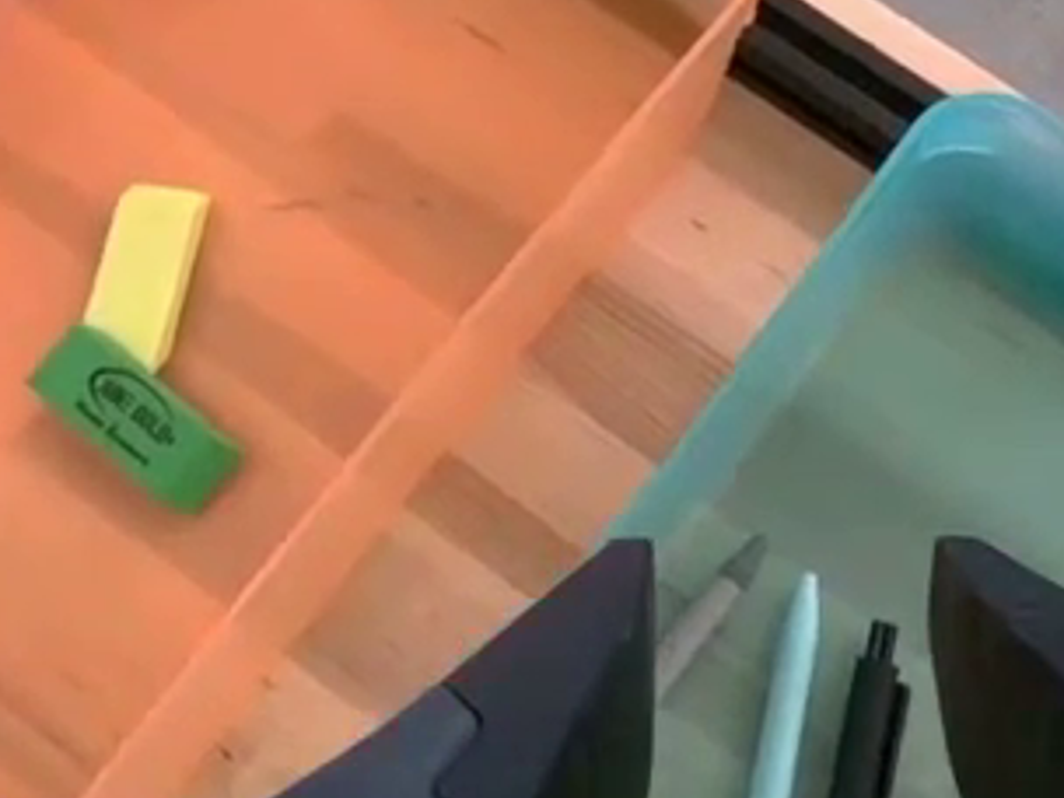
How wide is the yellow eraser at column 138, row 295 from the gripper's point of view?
To fit around the yellow eraser at column 138, row 295, the fingers should spread 0.8 inches.
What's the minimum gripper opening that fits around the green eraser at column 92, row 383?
The green eraser at column 92, row 383 is roughly 0.8 inches across.
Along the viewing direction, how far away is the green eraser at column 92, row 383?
The distance from the camera to the green eraser at column 92, row 383 is 10.4 inches.
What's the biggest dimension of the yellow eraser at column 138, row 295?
Tip to tip, the yellow eraser at column 138, row 295 measures about 1.7 inches.
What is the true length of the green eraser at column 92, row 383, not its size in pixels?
Judging from the image, the green eraser at column 92, row 383 is about 1.9 inches long.
